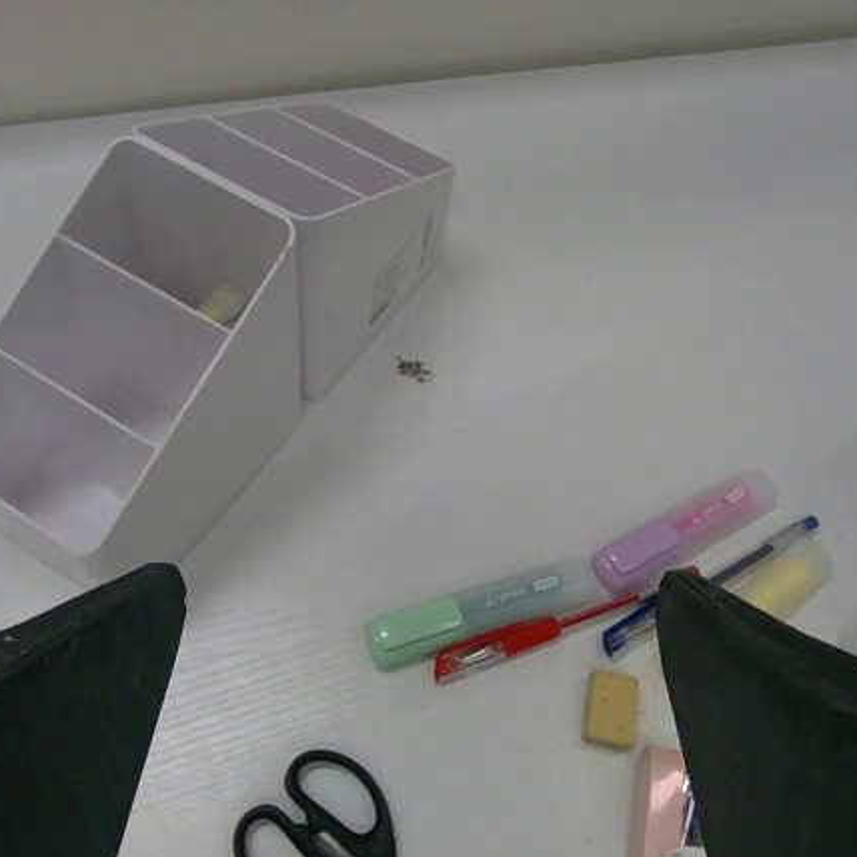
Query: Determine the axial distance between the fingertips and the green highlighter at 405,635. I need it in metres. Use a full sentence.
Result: Ignoring sideways offset, the green highlighter at 405,635 is ahead of the fingertips along the approach axis by 0.096 metres.
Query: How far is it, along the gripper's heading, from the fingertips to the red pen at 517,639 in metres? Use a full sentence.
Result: Measured along the approach axis, the fingertips are short of the red pen at 517,639 by 0.101 metres.
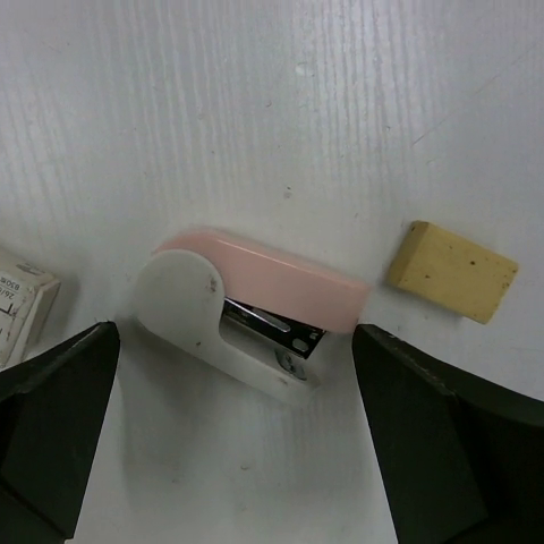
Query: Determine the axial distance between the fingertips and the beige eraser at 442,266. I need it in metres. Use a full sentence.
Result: Ignoring sideways offset, the beige eraser at 442,266 is ahead of the fingertips along the approach axis by 0.007 metres.
